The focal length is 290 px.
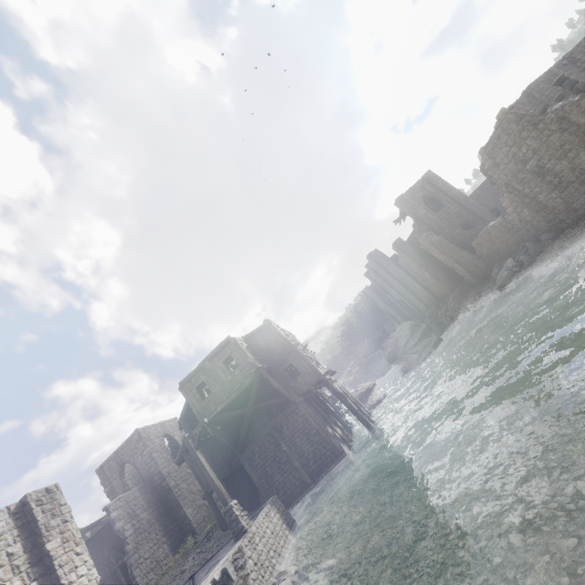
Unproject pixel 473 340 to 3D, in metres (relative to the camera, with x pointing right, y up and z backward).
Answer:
(11.75, -3.11, -18.94)

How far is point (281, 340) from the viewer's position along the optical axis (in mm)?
20531

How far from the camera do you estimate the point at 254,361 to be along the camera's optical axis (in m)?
18.2

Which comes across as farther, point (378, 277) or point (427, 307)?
point (378, 277)

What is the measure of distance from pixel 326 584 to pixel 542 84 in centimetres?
3375

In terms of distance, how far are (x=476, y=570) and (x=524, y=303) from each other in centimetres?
1532

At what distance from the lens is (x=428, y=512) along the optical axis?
7.30 meters

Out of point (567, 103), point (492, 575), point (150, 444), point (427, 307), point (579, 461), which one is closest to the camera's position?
point (492, 575)

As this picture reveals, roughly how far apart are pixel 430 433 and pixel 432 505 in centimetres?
468

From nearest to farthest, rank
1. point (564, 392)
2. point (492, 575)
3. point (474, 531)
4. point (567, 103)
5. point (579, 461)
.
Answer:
point (492, 575) < point (579, 461) < point (474, 531) < point (564, 392) < point (567, 103)

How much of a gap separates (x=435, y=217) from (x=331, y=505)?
1339 inches

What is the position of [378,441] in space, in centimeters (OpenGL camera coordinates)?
(481, -827, -1628)

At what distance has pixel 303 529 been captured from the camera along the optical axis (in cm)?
1259

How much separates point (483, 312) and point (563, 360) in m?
15.3

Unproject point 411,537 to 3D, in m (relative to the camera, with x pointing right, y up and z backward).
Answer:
(2.76, -5.68, -6.77)

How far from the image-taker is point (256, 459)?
60.5ft

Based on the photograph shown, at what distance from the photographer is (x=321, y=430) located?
710 inches

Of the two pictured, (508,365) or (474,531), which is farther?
(508,365)

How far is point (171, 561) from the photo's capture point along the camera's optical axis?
2286cm

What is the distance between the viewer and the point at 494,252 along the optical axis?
2438 centimetres

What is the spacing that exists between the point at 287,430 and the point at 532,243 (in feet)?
69.1

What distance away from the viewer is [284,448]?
18.2 metres

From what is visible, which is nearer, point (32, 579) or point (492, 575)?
point (492, 575)
